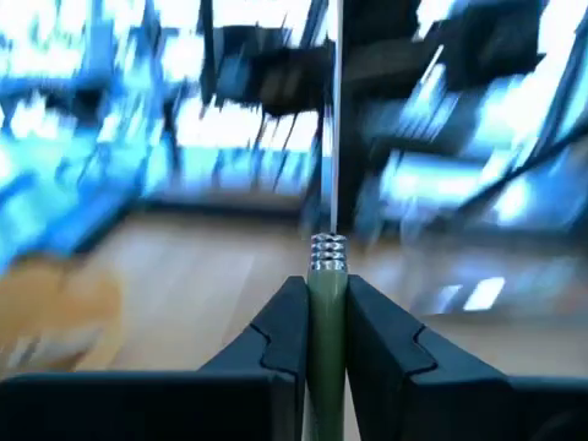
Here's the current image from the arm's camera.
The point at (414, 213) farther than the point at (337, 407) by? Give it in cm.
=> 54.1 centimetres
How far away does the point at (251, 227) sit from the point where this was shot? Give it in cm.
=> 65.7 centimetres
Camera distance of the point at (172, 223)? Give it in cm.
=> 66.2 centimetres
